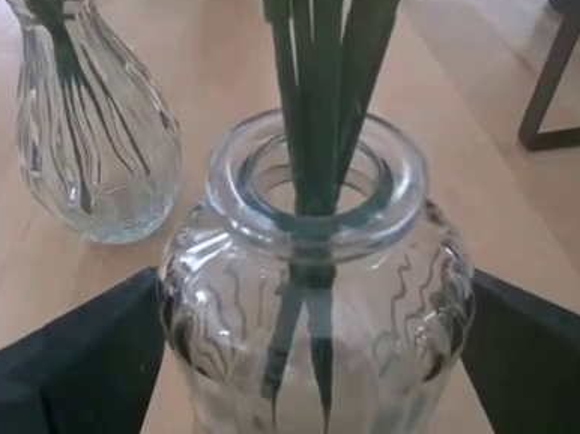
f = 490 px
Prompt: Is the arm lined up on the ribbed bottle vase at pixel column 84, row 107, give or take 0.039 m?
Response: no

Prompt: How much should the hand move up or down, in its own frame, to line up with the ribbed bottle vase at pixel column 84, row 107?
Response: up 0.030 m

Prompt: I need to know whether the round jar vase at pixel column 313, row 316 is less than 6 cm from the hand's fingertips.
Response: yes

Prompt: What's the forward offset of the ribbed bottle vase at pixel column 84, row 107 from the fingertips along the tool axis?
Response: about 0.070 m

